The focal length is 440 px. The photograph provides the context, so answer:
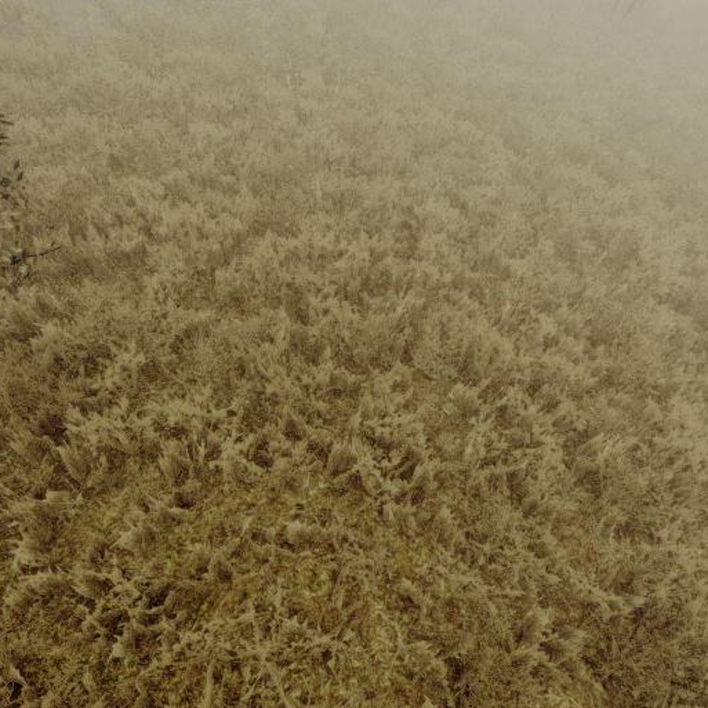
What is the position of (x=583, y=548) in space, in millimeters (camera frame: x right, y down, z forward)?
(1913, 1627, 3461)

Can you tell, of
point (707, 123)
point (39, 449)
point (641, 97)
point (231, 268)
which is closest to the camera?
point (39, 449)

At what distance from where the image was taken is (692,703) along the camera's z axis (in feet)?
9.23

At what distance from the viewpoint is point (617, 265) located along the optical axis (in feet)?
20.2

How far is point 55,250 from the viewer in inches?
179

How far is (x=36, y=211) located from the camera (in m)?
5.03

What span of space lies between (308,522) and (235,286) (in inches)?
103

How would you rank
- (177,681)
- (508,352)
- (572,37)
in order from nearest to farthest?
(177,681) < (508,352) < (572,37)

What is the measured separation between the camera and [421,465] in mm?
3629

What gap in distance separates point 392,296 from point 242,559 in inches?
112

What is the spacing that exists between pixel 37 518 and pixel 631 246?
7.19m

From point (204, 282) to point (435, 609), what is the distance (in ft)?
12.4

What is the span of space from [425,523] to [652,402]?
105 inches

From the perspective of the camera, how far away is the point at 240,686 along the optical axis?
8.77 ft

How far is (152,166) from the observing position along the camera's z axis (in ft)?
18.5

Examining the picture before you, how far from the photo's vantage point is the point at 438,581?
2946 millimetres

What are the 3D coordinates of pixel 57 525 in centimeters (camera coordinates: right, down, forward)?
(-211, 123, 320)

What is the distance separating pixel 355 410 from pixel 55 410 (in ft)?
7.58

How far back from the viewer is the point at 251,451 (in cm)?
353

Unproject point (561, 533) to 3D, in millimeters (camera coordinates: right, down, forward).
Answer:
(1751, 1520, 3526)

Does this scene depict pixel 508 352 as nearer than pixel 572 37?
Yes

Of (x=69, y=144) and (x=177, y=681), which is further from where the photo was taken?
(x=69, y=144)

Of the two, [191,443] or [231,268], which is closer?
[191,443]
